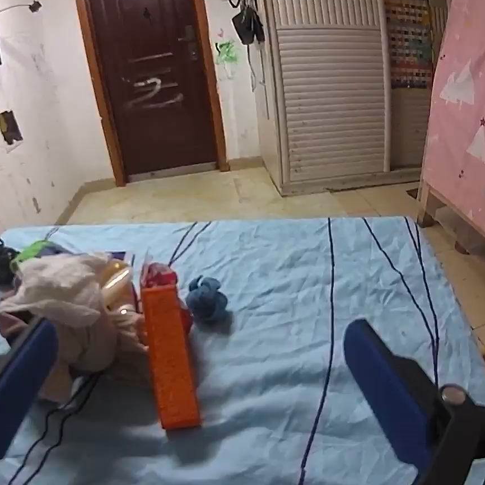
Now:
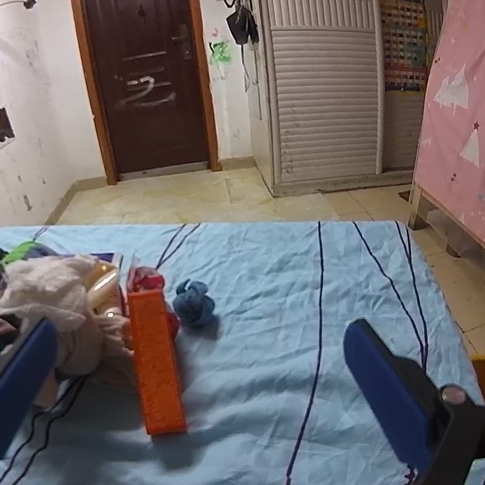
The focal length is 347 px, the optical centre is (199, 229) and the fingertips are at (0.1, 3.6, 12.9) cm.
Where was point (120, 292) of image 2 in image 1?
[133, 289]
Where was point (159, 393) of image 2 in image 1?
[173, 388]
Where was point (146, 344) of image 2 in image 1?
[160, 339]
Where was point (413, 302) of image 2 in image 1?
[423, 296]
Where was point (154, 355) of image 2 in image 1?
[169, 350]
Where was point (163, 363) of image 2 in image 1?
[177, 358]
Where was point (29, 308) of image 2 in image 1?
[44, 304]
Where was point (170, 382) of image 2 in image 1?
[184, 377]
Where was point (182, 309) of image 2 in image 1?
[195, 305]
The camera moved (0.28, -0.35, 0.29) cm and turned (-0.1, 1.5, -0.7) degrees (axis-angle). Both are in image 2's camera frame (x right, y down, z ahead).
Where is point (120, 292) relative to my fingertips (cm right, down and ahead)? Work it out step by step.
Same point in image 1: (133, 289)
Lens distortion: small
Corrected for the turn = (133, 289) rotated by (0.1, -1.5, 0.7) degrees = (123, 288)
Parallax in y = 288 - 292 = -4 px, too small to triangulate
Estimated depth ~ 29.1 cm
Right of the camera ~ -6.9 cm
Down from the camera ~ 5.4 cm
From the fingertips = (right, down, depth) - fingertips = (-6.9, 5.4, 29.1) - (0.1, 3.6, 12.9) = (-7.0, 1.8, 16.2) cm
Between the fingers? no
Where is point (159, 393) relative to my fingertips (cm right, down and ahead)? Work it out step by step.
Same point in image 1: (173, 388)
Lens distortion: too large to triangulate
Estimated depth ~ 18.6 cm
Right of the camera ~ -2.4 cm
Down from the camera ~ 9.7 cm
From the fingertips = (right, down, depth) - fingertips = (-2.4, 9.7, 18.6) - (0.1, 3.6, 12.9) = (-2.5, 6.1, 5.7) cm
Between the fingers? no
